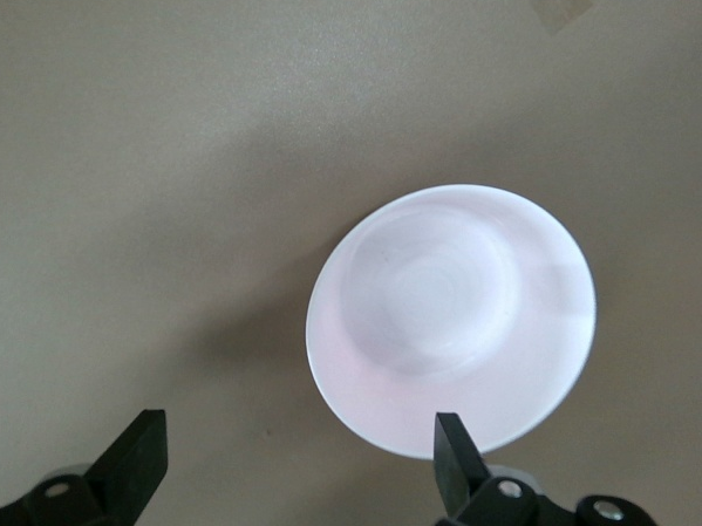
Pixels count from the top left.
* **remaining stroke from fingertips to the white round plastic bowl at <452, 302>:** 0.06 m
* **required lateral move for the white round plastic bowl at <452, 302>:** right
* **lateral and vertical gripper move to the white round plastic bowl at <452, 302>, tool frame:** 0.07 m to the right, 0.03 m up
